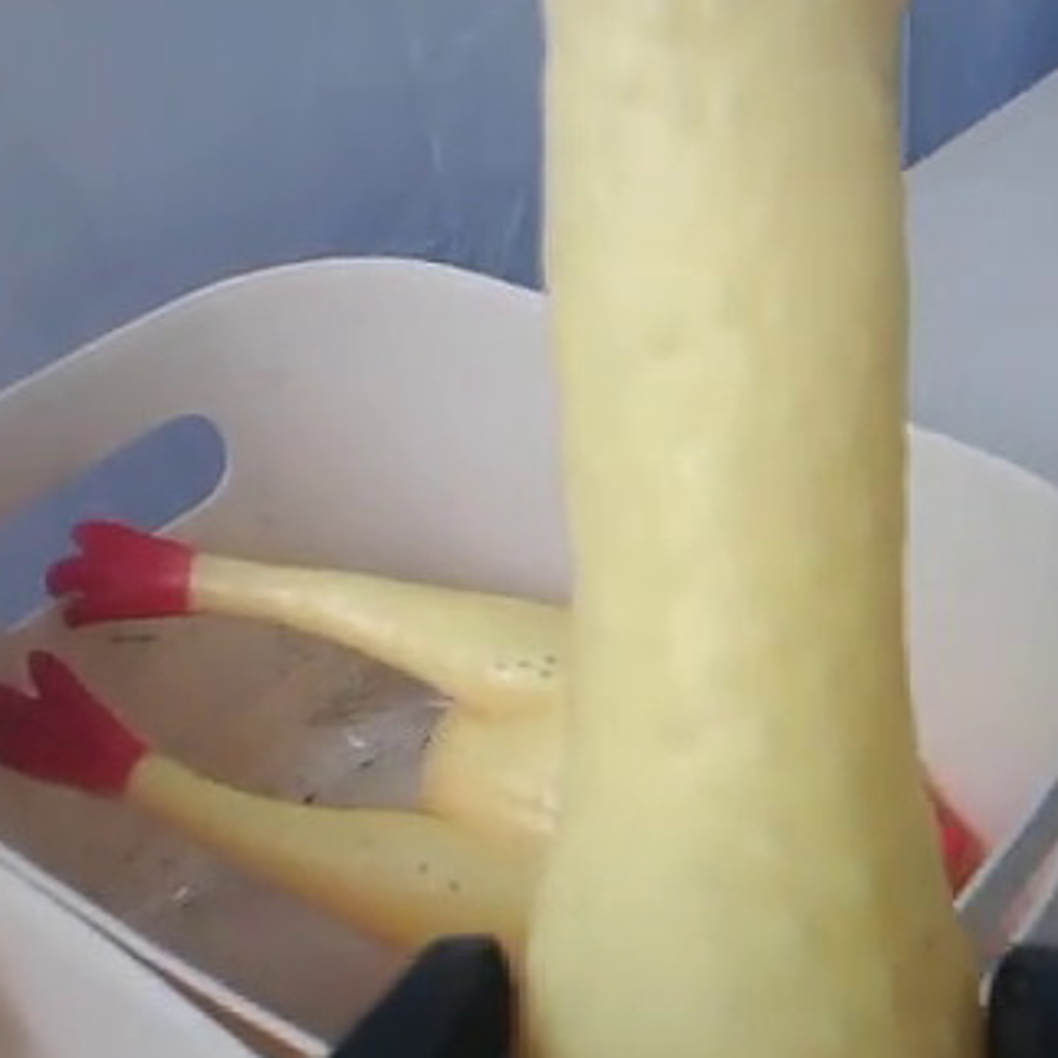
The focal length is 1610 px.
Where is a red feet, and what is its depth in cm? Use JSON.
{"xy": [60, 737], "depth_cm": 36.0}
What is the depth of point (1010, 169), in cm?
74.1
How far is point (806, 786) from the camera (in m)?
0.104
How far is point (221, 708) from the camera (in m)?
0.426
